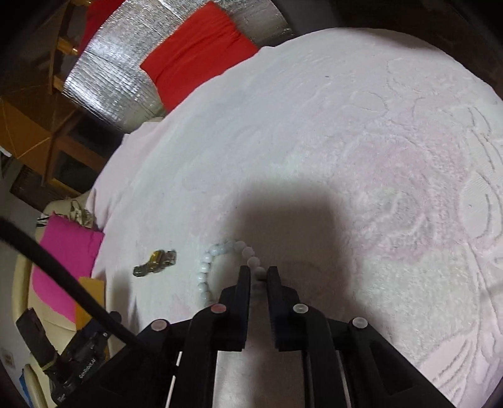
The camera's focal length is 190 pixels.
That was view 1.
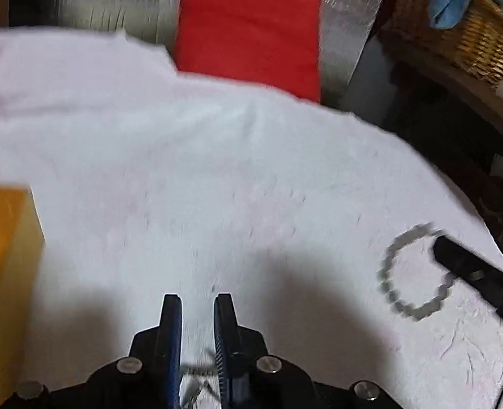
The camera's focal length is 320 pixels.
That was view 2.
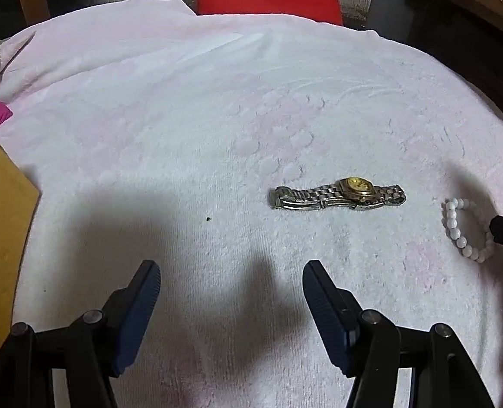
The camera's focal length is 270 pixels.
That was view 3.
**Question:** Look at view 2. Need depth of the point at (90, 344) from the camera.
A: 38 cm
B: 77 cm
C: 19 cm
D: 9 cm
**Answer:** C

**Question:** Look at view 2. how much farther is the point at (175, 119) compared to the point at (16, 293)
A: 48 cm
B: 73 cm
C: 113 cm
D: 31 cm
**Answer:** D

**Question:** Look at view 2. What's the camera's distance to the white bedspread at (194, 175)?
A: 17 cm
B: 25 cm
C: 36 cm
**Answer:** C

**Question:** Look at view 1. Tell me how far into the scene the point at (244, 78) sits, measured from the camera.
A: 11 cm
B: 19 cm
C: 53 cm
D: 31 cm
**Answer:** D

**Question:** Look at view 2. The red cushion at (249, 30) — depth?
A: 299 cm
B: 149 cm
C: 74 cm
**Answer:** C

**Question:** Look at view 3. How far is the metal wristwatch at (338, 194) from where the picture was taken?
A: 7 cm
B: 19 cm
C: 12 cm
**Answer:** B

